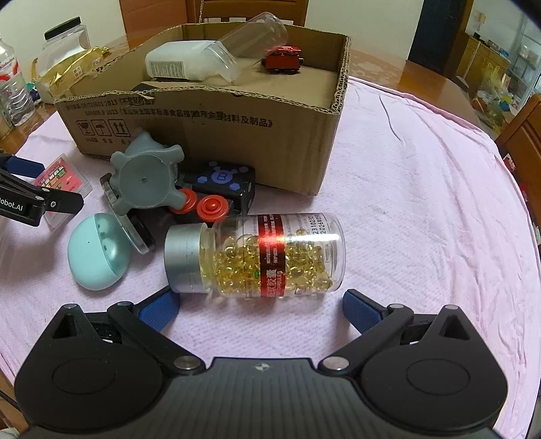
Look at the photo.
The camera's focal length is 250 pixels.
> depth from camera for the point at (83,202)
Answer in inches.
7.2
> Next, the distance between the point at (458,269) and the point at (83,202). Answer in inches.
12.8
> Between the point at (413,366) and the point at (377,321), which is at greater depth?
point at (377,321)
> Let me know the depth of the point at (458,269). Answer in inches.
6.2
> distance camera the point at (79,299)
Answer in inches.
5.7
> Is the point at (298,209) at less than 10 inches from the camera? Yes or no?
Yes
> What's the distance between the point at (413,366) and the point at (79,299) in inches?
7.7
